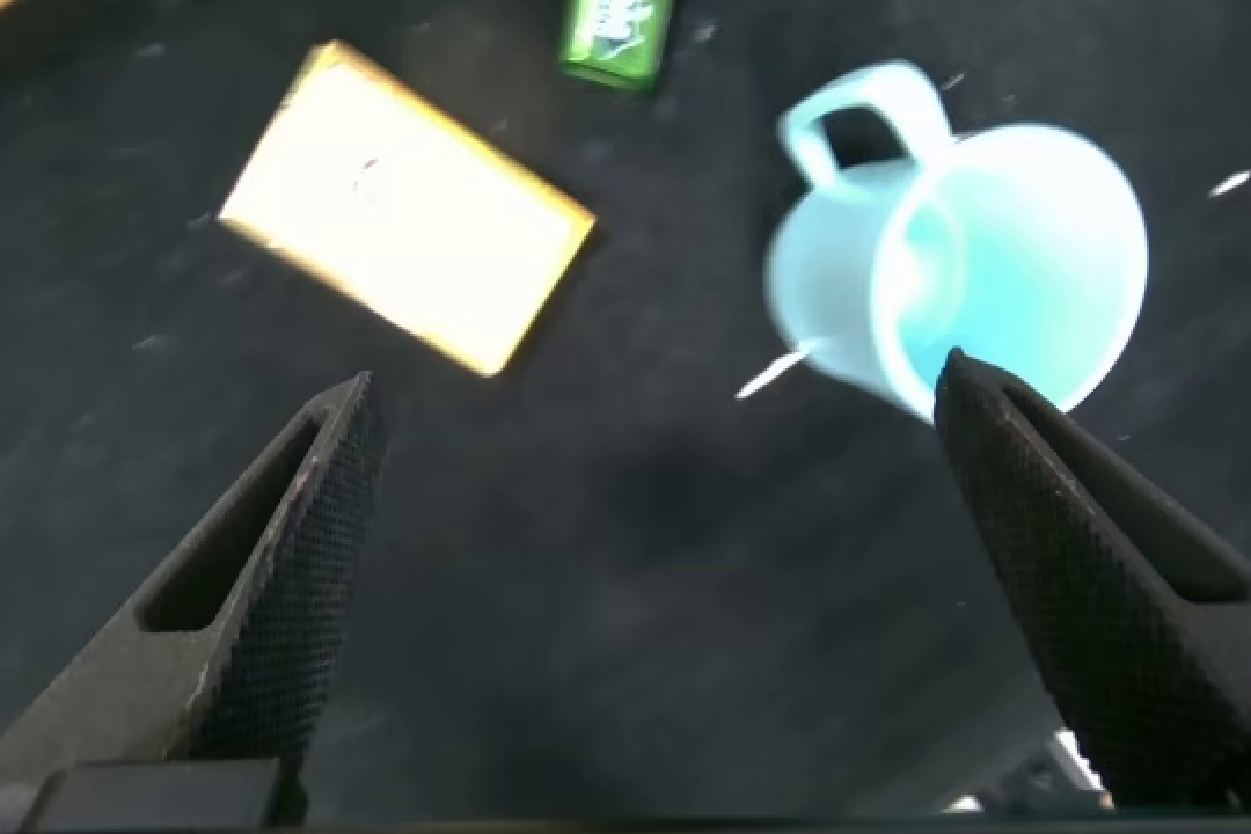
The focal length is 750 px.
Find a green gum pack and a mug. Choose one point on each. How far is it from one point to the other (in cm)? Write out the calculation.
Green gum pack: pixel (601, 54), depth ≈ 23.4 cm
Mug: pixel (967, 244), depth ≈ 25.4 cm
Difference in the image plane ≈ 13.7 cm
Depth difference = 25.4 − 23.4 = 2.0 cm
Distance = √(difference in the image plane² + depth difference²) = √(13.7² + 2.0²) = 13.8 cm
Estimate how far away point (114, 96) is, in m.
0.229
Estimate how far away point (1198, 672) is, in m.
0.068
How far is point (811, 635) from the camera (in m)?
0.307
